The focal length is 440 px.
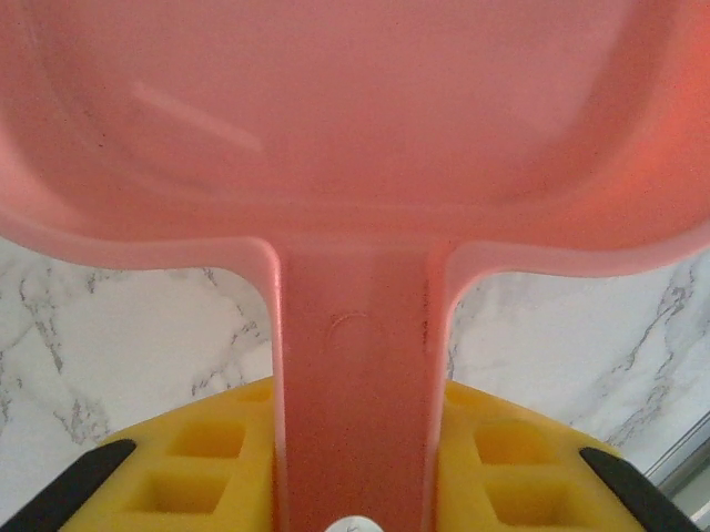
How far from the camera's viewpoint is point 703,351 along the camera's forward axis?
0.136m

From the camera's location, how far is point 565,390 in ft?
0.453

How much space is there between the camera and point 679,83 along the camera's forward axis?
0.262 feet

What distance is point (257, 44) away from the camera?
0.086 m

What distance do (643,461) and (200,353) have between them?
0.159 meters

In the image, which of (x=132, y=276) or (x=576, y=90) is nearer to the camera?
(x=576, y=90)

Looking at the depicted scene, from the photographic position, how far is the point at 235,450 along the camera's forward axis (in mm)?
69

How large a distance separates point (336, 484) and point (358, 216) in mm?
50

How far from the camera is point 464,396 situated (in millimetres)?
83

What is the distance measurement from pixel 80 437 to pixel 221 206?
0.095 meters

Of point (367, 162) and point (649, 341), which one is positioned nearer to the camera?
point (367, 162)

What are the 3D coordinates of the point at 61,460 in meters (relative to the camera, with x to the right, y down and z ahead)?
(-0.091, 0.061, 0.134)

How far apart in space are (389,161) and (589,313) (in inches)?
3.11

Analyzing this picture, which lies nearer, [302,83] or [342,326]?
[342,326]

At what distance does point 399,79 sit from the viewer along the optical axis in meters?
0.089

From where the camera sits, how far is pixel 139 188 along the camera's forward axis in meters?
0.088

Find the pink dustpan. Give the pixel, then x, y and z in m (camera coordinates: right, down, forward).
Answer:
(355, 166), at (0.000, -0.021, 0.092)

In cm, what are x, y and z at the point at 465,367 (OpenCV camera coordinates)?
(3.4, 3.1, 13.1)
